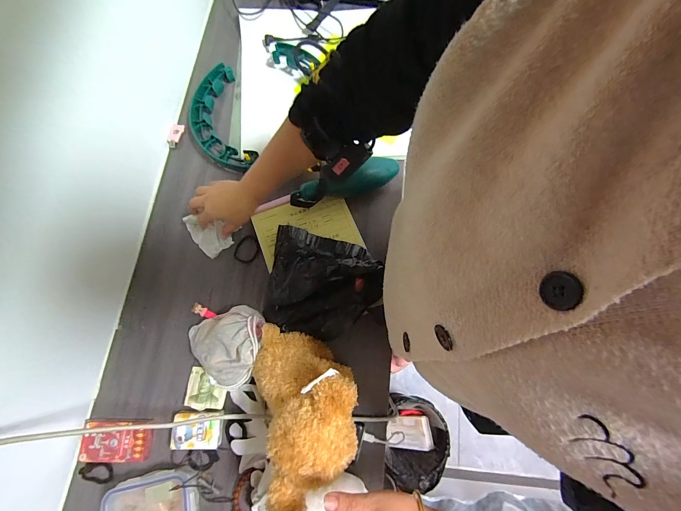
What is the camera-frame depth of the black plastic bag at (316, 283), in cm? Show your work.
Edges: (271, 270), (380, 300)
True span across the view ~ 20.5 cm
Apparent span = sqrt((380 - 271)**2 + (300 - 270)**2) = 113 px
Focal length ~ 300 px
Depth = focal length * true span / apparent span = 300 * 20.5 / 113 = 54.4 cm
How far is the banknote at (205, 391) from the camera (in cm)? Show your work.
Edges: (199, 366), (199, 411)
True span across the view ~ 7.8 cm
Apparent span = 411 - 366 = 45 px
Depth = focal length * true span / apparent span = 300 * 7.8 / 45 = 52.0 cm
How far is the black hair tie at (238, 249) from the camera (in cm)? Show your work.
Edges: (246, 235), (246, 264)
True span across the view ~ 5.8 cm
Apparent span = 264 - 235 = 29 px
Depth = focal length * true span / apparent span = 300 * 5.8 / 29 = 60.0 cm
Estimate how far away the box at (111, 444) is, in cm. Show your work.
Edges: (81, 441), (152, 441)
True span across the view ~ 11.8 cm
Apparent span = 152 - 81 = 71 px
Depth = focal length * true span / apparent span = 300 * 11.8 / 71 = 49.9 cm
